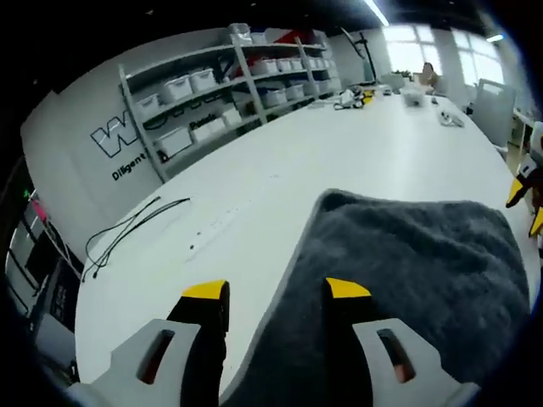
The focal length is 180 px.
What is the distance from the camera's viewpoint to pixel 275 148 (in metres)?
0.58

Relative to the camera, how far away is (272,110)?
7.993 feet

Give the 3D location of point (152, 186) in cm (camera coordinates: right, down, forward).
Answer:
(-164.4, -20.8, 199.8)

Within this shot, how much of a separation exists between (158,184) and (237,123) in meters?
1.35

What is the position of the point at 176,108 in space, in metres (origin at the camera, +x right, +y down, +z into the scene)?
(-1.380, -1.314, 1.978)

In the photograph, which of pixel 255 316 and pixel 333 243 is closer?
pixel 255 316

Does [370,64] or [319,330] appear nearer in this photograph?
[319,330]

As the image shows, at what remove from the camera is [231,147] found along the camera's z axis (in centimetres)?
82.7

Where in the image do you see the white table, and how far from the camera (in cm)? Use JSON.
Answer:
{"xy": [280, 161], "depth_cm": 47.7}

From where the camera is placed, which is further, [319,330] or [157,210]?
[157,210]

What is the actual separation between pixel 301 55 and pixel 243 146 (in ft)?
10.39

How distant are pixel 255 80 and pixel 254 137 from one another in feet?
8.84

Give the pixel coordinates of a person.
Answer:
(428, 76)

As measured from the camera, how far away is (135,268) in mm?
288

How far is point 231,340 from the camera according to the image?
0.14 m

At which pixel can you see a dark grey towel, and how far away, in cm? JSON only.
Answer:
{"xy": [416, 271], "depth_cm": 12.5}

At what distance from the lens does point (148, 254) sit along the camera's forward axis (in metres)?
0.32

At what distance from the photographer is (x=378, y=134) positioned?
44.9 centimetres

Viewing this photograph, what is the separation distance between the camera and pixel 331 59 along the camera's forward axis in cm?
346.4

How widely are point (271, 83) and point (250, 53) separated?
0.87 m
